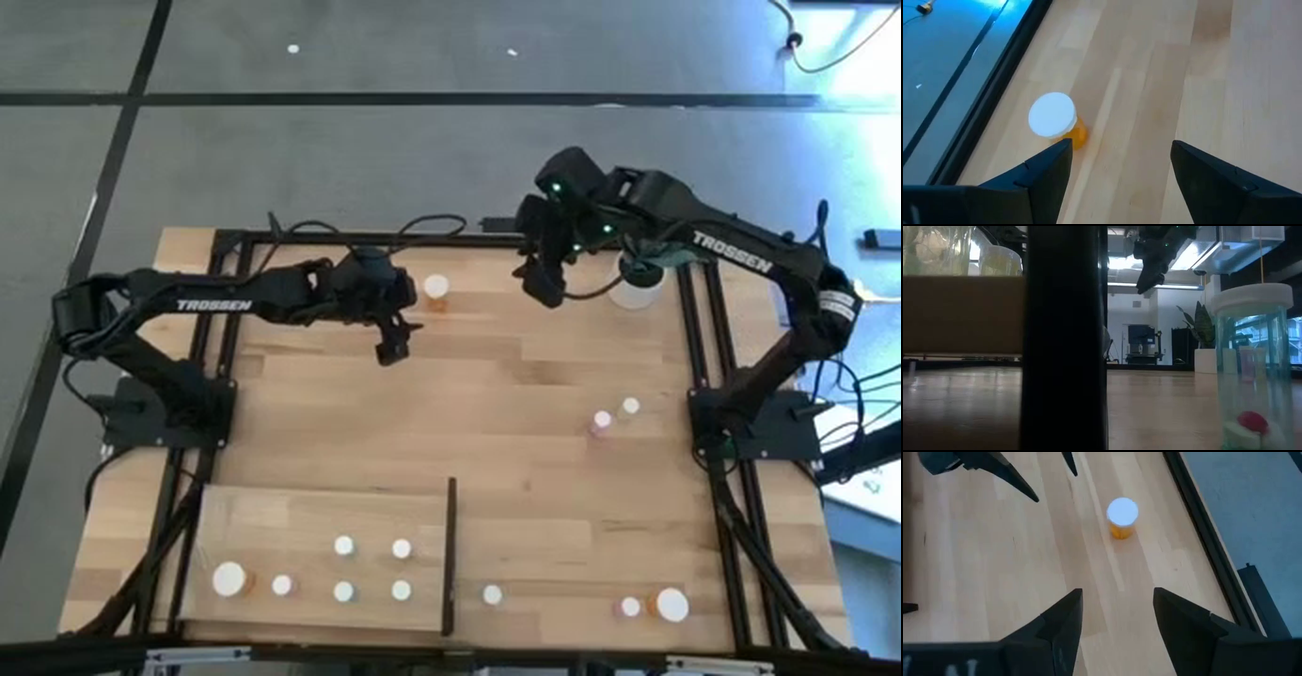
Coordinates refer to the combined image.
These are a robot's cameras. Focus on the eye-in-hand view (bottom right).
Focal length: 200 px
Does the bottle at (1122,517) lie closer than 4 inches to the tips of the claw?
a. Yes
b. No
b
